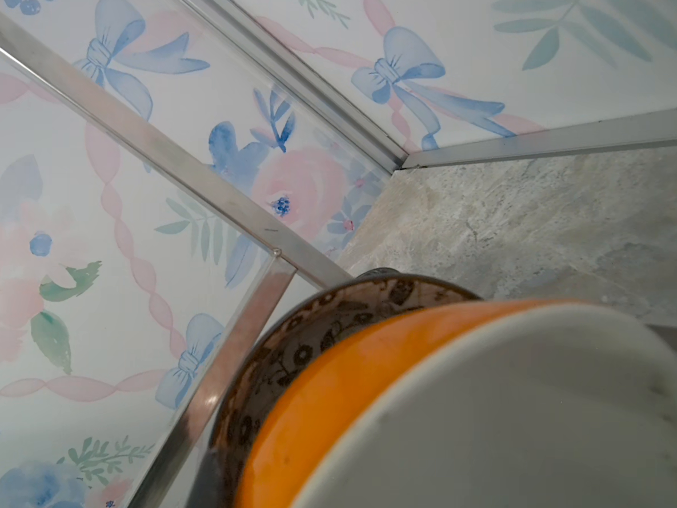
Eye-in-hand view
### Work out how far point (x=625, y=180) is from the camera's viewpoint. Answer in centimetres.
around 26.1 centimeters

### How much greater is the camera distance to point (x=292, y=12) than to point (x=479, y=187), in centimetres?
around 5.9 centimeters

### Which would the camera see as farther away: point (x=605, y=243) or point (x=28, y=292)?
point (x=28, y=292)

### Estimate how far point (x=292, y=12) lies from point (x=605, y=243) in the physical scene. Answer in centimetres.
around 35.2 centimeters

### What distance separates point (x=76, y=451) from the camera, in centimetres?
around 48.4 centimeters

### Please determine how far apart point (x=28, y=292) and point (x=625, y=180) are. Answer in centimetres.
around 59.3 centimeters

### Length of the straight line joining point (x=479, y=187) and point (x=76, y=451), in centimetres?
around 59.8 centimeters

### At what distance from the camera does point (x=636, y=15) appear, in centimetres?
around 25.1 centimeters

